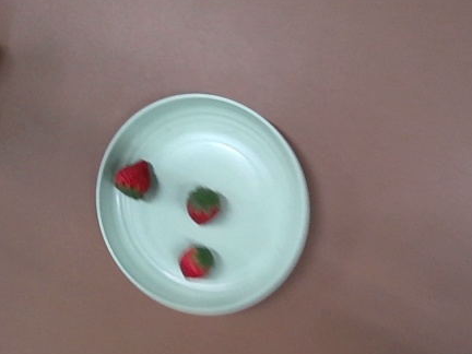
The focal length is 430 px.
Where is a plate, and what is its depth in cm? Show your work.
Position in the image: (261, 176)
Edge pixels: (123, 125), (282, 283)
Span in pixels = √((282 - 123)² + (283 - 125)²) = 224 px
Actual span ≈ 20.1 cm
Depth = focal length · actual span / span in pixels = 430 · 20.1 / 224 = 38.6 cm
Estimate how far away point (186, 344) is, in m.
0.440
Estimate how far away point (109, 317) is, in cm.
45.1
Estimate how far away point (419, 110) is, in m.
0.355
